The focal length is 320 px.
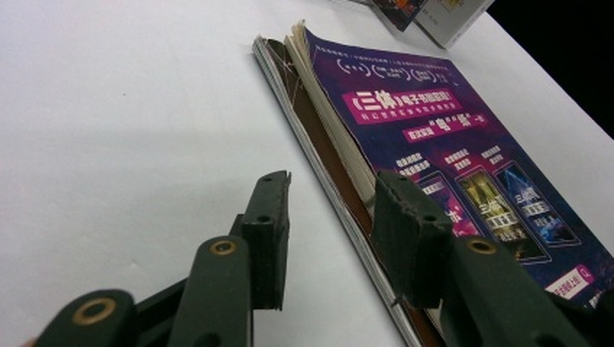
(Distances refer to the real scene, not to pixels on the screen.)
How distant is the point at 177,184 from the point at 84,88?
0.208 feet

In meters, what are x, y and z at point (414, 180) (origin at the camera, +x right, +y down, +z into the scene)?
(0.062, 0.004, 0.181)

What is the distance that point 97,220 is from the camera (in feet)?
0.372

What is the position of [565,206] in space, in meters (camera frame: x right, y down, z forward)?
(0.204, 0.025, 0.245)

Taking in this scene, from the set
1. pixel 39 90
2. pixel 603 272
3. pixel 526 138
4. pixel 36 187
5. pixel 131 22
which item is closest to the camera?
pixel 36 187

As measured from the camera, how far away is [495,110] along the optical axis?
32.4 centimetres

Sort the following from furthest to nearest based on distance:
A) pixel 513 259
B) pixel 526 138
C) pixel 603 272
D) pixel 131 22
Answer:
pixel 526 138 → pixel 603 272 → pixel 131 22 → pixel 513 259

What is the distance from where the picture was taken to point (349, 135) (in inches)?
6.75

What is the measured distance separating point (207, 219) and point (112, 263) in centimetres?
3.7

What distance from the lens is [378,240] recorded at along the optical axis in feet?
0.325

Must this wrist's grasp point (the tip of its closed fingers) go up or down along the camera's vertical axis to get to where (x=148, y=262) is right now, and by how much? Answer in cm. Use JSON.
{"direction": "down", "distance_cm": 2.4}

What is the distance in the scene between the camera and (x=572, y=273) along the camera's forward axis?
19.8 centimetres

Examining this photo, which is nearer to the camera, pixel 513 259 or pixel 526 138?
pixel 513 259

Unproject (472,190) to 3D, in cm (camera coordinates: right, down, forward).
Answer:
(10.8, 1.1, 20.3)

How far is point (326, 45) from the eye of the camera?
0.220 meters

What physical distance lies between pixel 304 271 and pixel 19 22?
17.7 centimetres

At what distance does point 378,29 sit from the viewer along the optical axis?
31.8 centimetres

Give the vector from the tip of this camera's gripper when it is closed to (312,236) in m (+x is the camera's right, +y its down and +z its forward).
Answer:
(-0.007, 0.022, 0.033)

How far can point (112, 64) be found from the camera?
0.513 feet

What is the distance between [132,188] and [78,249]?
0.029 metres

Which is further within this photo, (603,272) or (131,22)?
(603,272)

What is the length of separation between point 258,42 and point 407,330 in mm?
179

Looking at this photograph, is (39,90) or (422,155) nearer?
(39,90)

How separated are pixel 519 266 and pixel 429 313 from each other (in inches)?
3.44

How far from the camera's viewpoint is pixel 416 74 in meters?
0.260

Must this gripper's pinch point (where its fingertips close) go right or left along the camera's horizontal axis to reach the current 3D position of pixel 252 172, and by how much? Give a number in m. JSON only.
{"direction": "left", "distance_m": 0.036}

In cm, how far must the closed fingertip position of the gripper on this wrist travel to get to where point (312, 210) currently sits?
4.4
